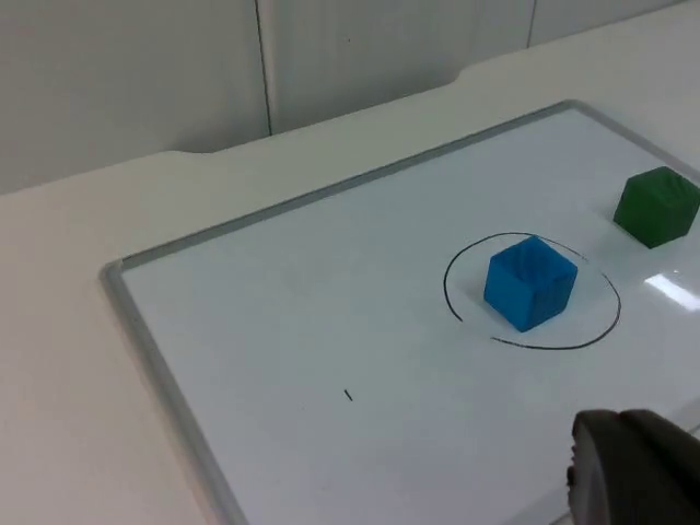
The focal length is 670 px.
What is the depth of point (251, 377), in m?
0.517
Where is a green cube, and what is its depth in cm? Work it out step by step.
Location: (660, 201)
Opposite edges: (636, 238), (678, 174)
Size in the image = sqrt((678 - 636)^2 + (238 - 174)^2) = 77 px
Real size ≈ 6.8 cm
Depth = focal length * real size / size in the image = 670 * 6.8 / 77 = 59.2 cm
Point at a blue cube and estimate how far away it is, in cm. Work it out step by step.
Location: (531, 279)
Opposite edges: (501, 313), (556, 251)
Size in the image = sqrt((556 - 501)^2 + (313 - 251)^2) = 83 px
Real size ≈ 6.7 cm
Depth = focal length * real size / size in the image = 670 * 6.7 / 83 = 54.1 cm
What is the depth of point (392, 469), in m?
0.460
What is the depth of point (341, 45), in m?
0.796
